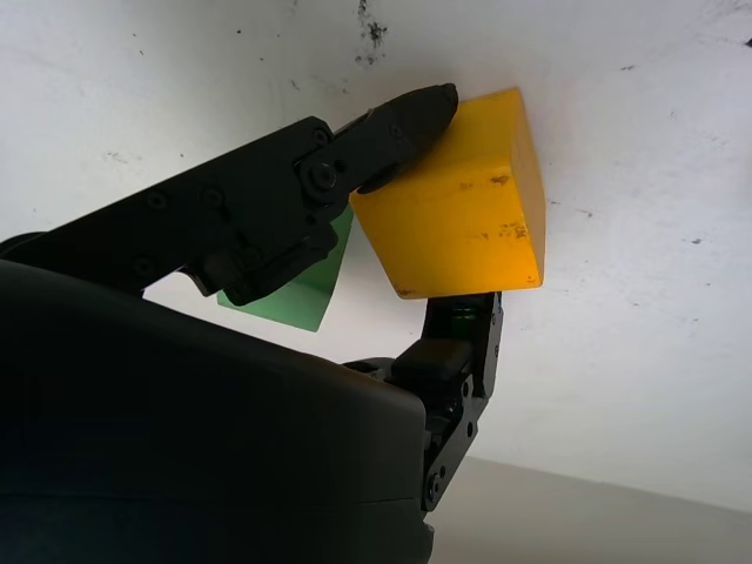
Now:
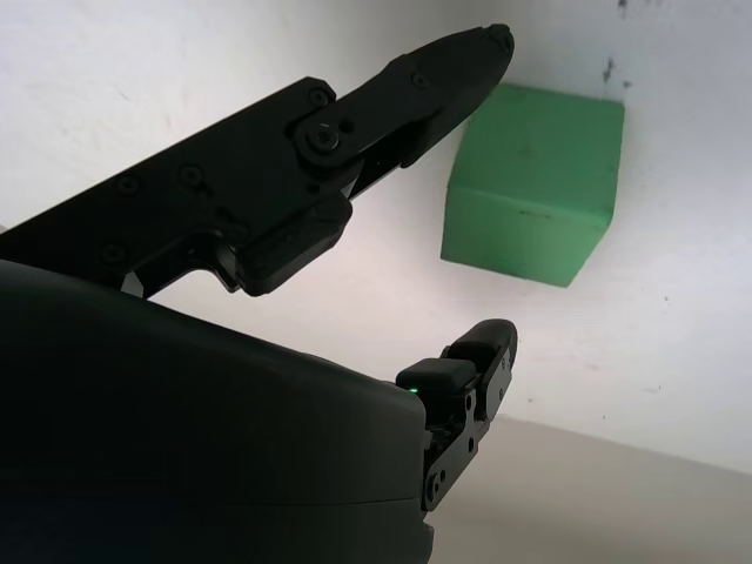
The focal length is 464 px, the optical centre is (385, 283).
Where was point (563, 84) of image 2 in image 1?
hidden
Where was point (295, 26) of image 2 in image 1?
[85, 98]
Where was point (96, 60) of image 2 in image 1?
out of view
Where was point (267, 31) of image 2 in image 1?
[55, 94]
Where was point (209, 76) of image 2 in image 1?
out of view
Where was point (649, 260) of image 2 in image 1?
[393, 309]
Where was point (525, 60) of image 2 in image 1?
hidden
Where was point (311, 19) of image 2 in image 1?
[102, 97]
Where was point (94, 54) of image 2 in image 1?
out of view
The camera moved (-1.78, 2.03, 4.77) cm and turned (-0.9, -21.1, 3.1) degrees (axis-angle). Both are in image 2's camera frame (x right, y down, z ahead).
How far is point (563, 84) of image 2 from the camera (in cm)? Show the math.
Match in image 1: hidden, so can't triangulate
Depth ≈ 15.5 cm
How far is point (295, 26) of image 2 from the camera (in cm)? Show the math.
Match in image 1: (85, 98)
Lens distortion: small
Without the rotation = (85, 98) rotated by (0.9, 21.1, -3.1) degrees = (279, 127)
Shift in y = 127 − 26 = 101 px
Pixels from centre = 127 − 283 = -156 px
Depth = (focal length × move down − pixels from centre × move ahead) ÷ shift = (464 × 2.03 − (-156) × 4.77) ÷ 101 = (941.92 − (-744.12)) ÷ 101 = 1686.04 ÷ 101 = 16.7 cm
